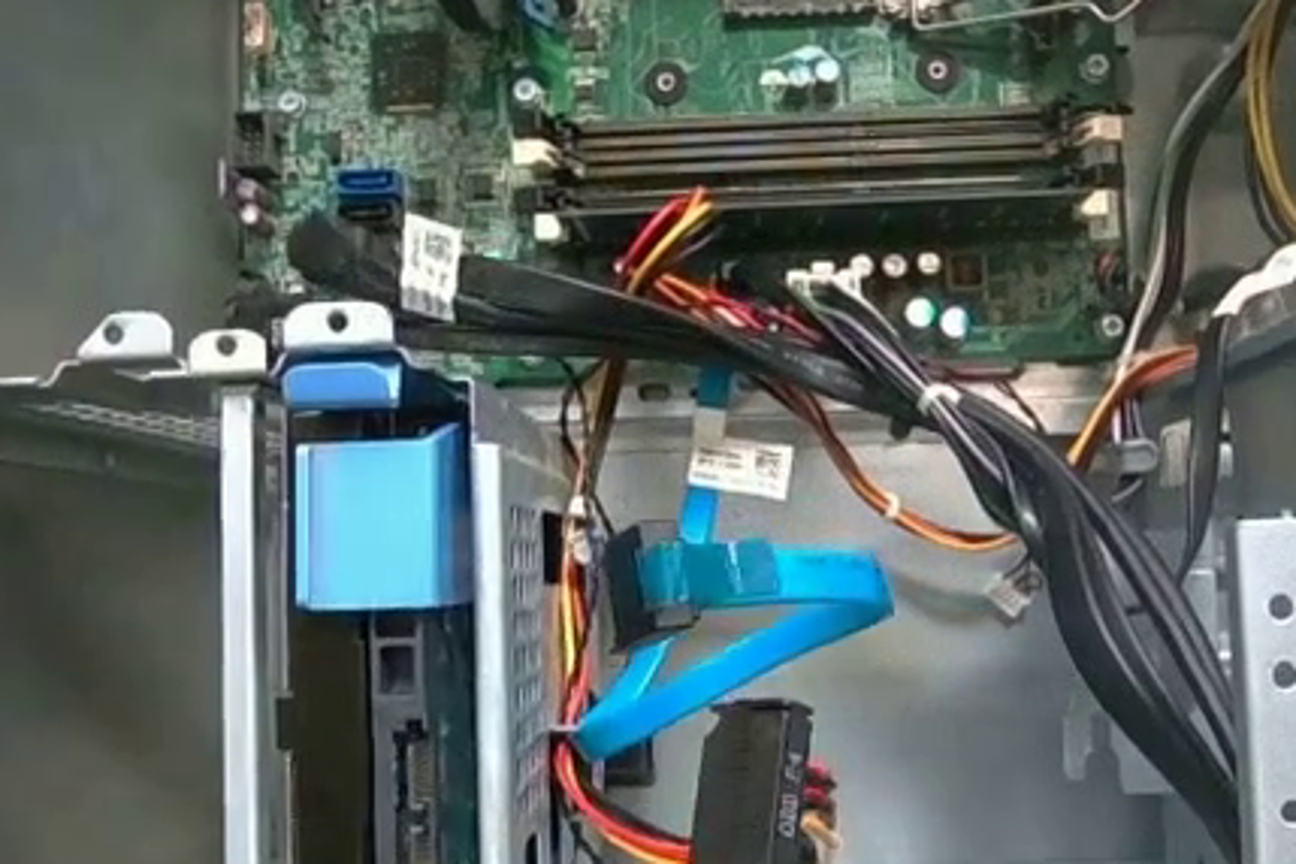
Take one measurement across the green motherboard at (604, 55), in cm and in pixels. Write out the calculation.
Physical size ≈ 24.3 cm
Edge pixels: (246, 55), (1119, 55)
Size in the image = 1119 - 246 = 873 px
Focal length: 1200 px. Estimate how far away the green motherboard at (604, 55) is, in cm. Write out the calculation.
Distance = focal length * physical size / size in the image = 1200 * 24.3 / 873 = 33.4 cm
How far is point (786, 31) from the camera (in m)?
0.33
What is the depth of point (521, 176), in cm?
33.3
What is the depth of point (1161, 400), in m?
0.29
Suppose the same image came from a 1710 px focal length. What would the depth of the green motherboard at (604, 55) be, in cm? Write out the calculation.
Distance = focal length * physical size / size in the image = 1710 * 24.3 / 873 = 47.6 cm
